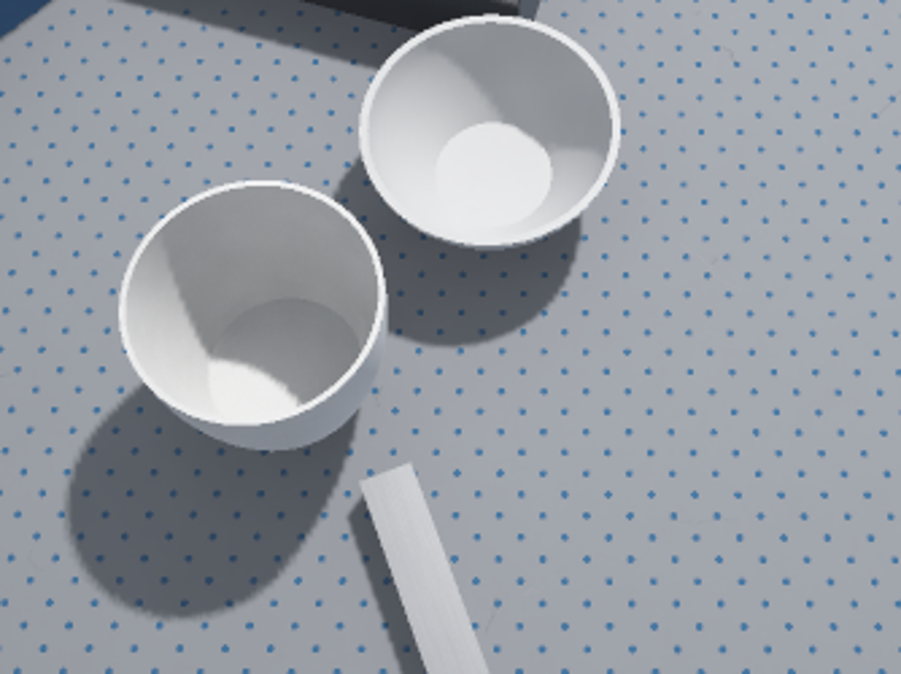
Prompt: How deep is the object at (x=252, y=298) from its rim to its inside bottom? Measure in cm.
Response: roughly 6.7 centimetres

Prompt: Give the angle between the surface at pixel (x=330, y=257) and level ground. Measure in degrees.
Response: roughly 79°

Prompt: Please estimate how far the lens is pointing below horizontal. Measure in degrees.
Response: roughly 69°

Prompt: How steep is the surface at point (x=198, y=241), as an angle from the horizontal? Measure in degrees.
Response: roughly 84°

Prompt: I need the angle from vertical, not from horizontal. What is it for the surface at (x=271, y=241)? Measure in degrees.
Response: roughly 11°

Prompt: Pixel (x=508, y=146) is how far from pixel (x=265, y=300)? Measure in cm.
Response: roughly 10.9 centimetres

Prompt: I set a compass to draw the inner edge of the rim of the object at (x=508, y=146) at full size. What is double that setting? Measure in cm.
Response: roughly 8.7 centimetres

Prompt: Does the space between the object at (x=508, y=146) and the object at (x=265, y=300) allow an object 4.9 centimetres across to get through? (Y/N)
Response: N

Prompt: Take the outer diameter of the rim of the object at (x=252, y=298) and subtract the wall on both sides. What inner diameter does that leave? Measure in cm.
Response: roughly 7.9 centimetres

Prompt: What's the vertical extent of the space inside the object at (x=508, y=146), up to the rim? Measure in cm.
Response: roughly 3.8 centimetres

